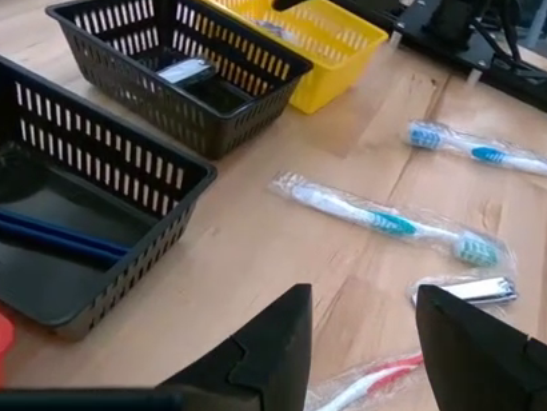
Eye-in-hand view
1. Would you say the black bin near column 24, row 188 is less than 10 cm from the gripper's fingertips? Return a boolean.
false
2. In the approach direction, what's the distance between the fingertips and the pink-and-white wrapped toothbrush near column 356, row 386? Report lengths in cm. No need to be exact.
Along the tool axis, the pink-and-white wrapped toothbrush near column 356, row 386 sits beyond the tool tip by 9 cm.
